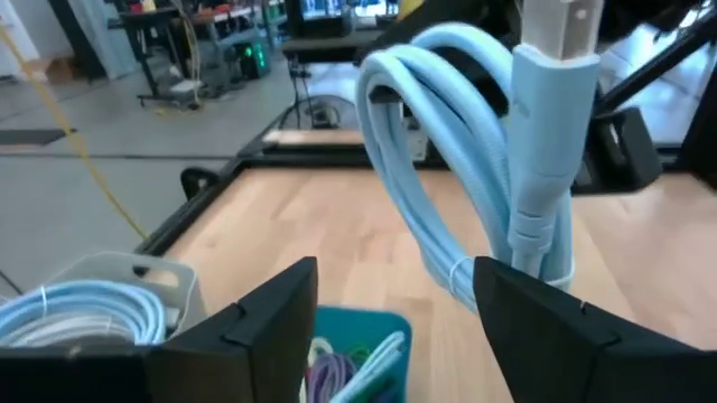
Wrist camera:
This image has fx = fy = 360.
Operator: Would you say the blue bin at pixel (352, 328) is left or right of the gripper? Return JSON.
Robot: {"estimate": "left"}
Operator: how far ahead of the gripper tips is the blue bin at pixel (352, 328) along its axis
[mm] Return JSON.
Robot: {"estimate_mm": 145}
